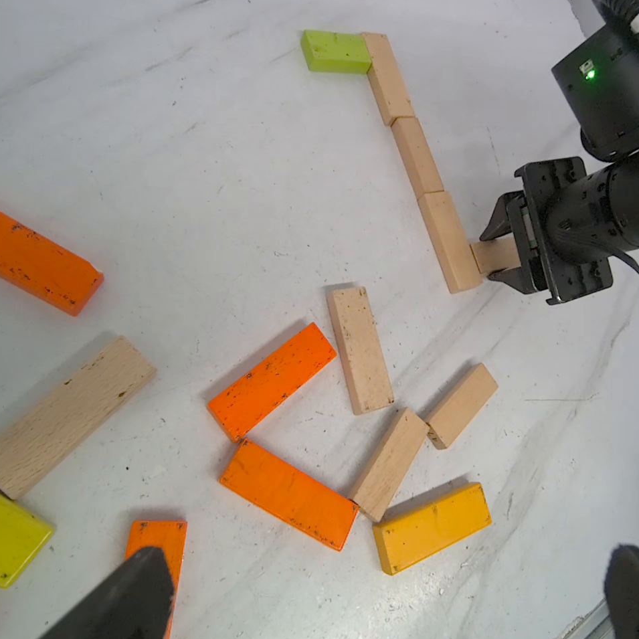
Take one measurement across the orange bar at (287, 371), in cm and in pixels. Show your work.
Physical size ~ 8.9 cm
Edge pixels: (220, 424), (327, 341)
Apparent size = sqrt((327 - 220)**2 + (424 - 341)**2) = 135 px
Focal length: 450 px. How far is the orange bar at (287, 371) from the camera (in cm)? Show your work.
Depth = focal length * physical size / apparent size = 450 * 8.9 / 135 = 29.7 cm
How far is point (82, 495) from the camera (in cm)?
25.2
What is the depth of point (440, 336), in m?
0.39
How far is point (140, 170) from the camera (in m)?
0.32
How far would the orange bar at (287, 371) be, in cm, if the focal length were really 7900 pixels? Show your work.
Depth = focal length * physical size / apparent size = 7900 * 8.9 / 135 = 520.8 cm
